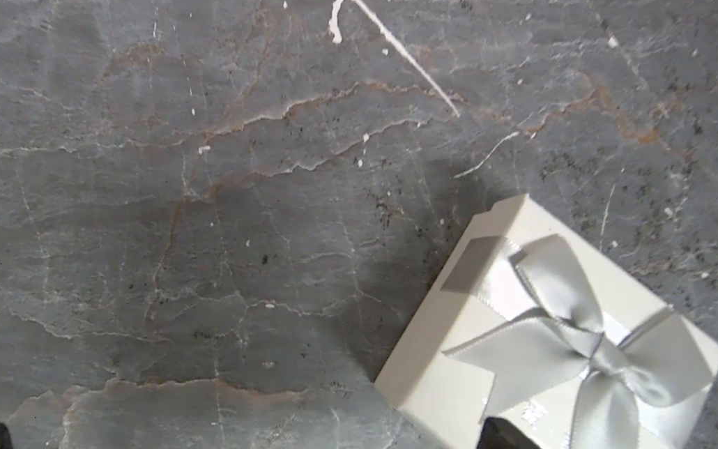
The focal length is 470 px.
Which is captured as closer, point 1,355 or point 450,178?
point 1,355

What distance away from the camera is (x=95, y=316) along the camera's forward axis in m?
0.15

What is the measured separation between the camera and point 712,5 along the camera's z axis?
0.24 meters

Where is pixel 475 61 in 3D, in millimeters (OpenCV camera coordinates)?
(45, -63, 205)

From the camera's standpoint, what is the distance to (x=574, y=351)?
159 mm

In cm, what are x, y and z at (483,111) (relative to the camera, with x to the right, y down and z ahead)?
(4.7, -4.3, 20.4)

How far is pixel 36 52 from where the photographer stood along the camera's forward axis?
5.98 inches

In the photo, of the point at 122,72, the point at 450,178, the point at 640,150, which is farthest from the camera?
the point at 640,150

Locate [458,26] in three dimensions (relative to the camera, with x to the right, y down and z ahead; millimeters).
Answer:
(39, -77, 205)

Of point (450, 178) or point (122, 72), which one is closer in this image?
point (122, 72)

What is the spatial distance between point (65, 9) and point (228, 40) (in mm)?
65

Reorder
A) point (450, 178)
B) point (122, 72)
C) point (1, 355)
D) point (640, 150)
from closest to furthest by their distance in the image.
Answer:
point (1, 355) < point (122, 72) < point (450, 178) < point (640, 150)

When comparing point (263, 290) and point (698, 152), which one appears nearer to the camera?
point (263, 290)

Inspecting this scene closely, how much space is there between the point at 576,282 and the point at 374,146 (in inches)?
3.04

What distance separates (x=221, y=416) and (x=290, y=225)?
0.221 ft

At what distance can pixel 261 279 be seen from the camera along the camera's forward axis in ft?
0.55

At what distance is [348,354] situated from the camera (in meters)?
0.18

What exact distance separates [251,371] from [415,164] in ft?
0.32

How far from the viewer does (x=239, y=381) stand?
0.16 meters

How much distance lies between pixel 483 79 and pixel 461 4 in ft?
0.10

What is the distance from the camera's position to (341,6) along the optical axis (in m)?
0.19

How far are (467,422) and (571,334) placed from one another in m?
0.04

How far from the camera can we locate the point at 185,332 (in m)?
0.16
